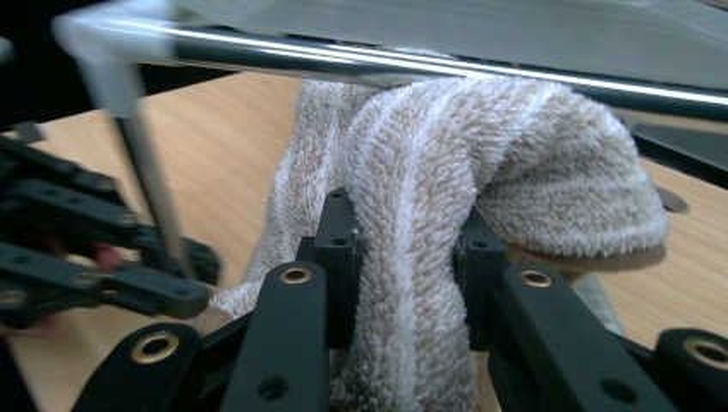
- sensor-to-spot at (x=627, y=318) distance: 27.9 cm
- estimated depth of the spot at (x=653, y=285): 30.9 cm
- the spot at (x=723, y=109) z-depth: 8.6 cm
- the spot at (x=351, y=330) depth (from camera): 8.1 cm
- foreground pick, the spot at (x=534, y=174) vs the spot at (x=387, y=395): the spot at (x=387, y=395)
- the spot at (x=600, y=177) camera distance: 9.3 cm
